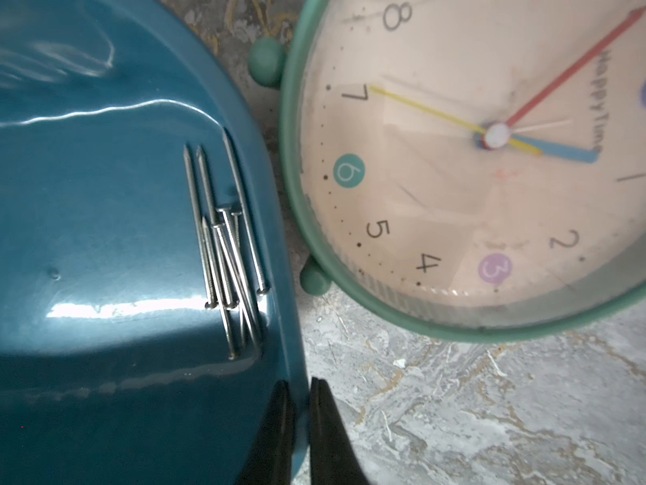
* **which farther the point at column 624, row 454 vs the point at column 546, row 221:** The point at column 624, row 454
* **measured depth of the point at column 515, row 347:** 5.5 in
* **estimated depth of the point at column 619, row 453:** 6.0 in
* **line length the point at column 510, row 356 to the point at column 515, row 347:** 0.2 in
